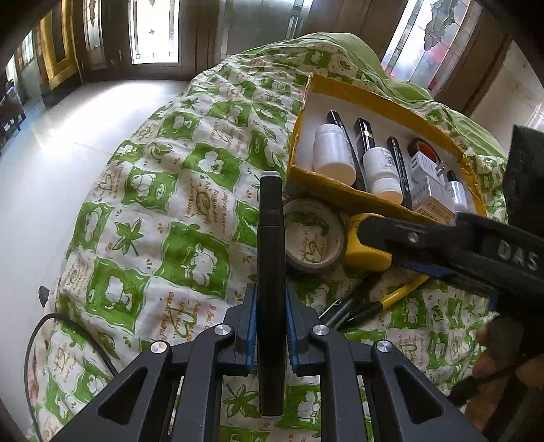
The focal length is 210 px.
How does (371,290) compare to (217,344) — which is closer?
(217,344)

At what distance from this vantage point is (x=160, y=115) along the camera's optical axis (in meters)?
0.185

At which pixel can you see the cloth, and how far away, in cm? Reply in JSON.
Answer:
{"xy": [190, 251], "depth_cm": 12.1}

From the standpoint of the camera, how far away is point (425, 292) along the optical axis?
0.497ft

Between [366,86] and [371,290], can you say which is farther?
[366,86]

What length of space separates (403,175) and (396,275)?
0.367 feet

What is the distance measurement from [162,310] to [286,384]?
0.085m

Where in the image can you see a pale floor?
(50, 163)

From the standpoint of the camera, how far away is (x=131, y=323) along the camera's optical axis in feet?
0.307

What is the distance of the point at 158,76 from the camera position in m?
1.049

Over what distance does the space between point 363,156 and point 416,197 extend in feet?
0.245

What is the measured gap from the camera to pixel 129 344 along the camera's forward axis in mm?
87

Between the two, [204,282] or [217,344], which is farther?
[204,282]

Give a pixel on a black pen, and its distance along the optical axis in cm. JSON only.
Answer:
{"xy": [343, 311], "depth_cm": 13.1}

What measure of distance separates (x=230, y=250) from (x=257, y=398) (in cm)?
9.5

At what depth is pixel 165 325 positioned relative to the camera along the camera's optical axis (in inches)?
3.95

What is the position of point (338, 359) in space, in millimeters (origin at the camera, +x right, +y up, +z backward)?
(24, -44, -61)

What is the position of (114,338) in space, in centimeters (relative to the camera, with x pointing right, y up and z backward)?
(-9.1, -6.1, -8.6)

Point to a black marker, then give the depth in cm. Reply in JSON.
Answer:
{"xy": [271, 245], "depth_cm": 10.9}

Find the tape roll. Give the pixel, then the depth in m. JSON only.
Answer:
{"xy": [314, 238], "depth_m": 0.155}

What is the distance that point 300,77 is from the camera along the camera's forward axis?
25.4 centimetres

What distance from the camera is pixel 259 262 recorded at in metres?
0.107

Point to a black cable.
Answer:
[96,344]
